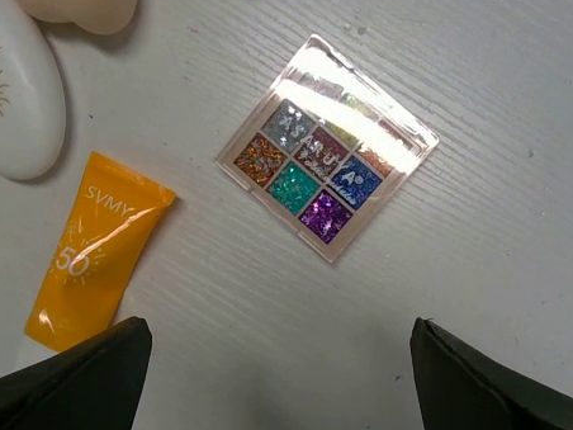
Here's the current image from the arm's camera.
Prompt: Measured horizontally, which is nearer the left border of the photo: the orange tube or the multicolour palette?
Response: The orange tube

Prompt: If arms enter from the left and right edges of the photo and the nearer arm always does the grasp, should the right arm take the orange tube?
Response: No

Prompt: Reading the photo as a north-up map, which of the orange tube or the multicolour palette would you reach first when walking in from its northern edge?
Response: The multicolour palette

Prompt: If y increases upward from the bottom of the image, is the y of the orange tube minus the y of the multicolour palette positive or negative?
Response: Negative

